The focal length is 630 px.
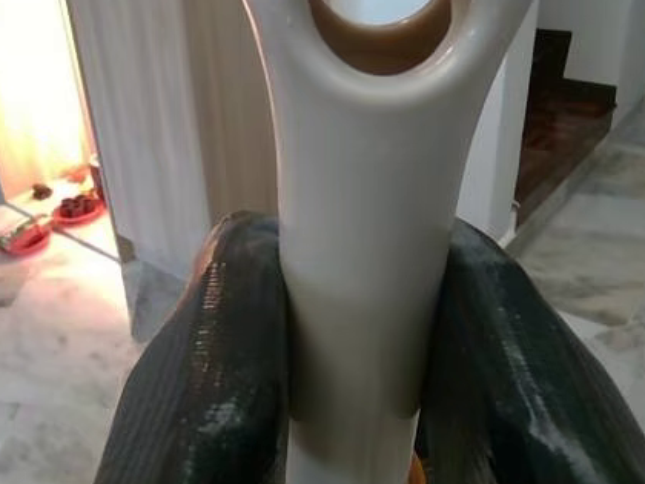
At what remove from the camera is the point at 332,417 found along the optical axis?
8.4 centimetres

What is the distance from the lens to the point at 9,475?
3.346 feet

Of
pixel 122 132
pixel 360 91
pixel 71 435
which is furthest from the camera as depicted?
pixel 122 132

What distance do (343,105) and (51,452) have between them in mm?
1151

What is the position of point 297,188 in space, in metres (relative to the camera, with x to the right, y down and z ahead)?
(-0.003, -0.006, 0.075)

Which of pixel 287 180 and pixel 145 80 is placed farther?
pixel 145 80

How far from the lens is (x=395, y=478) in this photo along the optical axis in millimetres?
96

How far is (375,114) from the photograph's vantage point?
0.204ft

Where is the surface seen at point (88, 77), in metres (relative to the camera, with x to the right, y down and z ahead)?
(-0.501, -0.352, 1.305)

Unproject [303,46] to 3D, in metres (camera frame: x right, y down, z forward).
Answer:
(-0.002, -0.019, 0.060)

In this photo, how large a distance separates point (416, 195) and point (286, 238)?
0.016 metres

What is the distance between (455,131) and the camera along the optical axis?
6.8 centimetres

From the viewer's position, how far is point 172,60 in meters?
1.109

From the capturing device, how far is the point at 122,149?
52.68 inches

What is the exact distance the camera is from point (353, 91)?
61 mm

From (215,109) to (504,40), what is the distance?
1145 mm

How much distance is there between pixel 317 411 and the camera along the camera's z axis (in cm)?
8.3

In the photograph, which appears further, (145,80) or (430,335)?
(145,80)

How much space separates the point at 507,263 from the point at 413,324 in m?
0.020

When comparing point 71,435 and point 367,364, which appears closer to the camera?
point 367,364

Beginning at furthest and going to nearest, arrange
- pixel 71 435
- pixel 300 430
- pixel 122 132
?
pixel 122 132 > pixel 71 435 > pixel 300 430

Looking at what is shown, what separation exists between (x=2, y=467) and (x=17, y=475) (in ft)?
0.113
